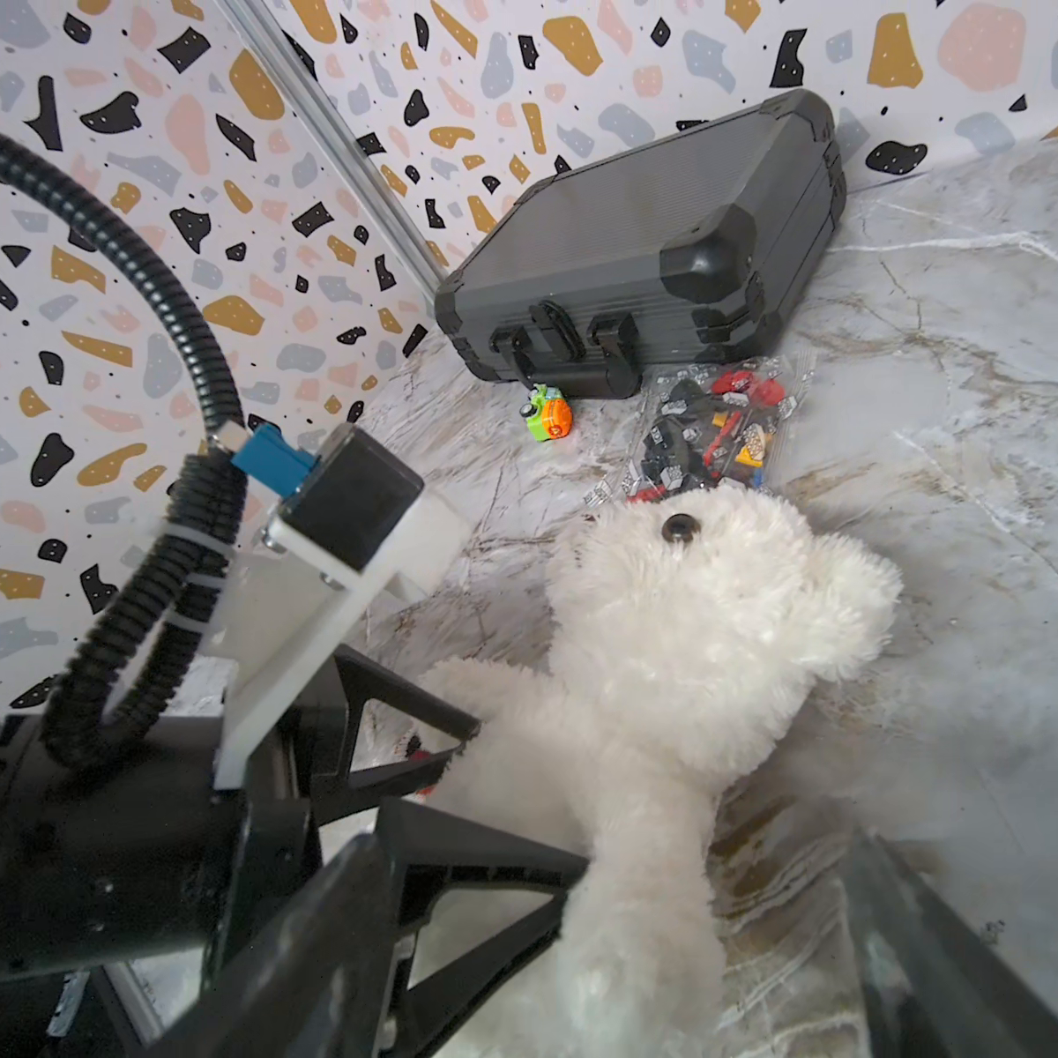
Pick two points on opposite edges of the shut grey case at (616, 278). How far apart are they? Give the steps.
True size: about 36.8 cm
Edge pixels: (450, 338), (845, 198)
Size in the image = sqrt((845 - 450)^2 + (338 - 198)^2) = 419 px
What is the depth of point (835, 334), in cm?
41.9
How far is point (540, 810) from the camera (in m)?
0.201
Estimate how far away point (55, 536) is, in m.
0.596
